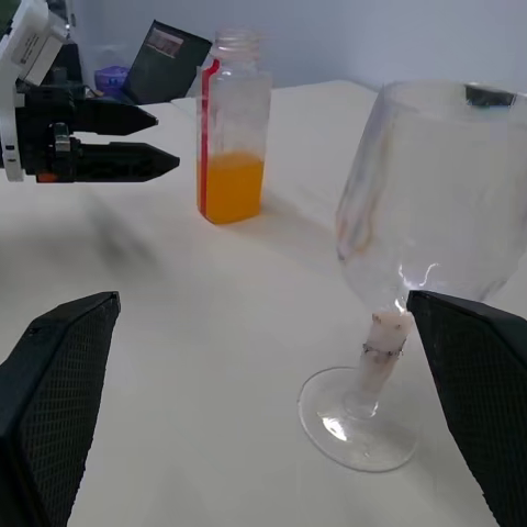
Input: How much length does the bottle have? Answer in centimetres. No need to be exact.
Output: 16 cm
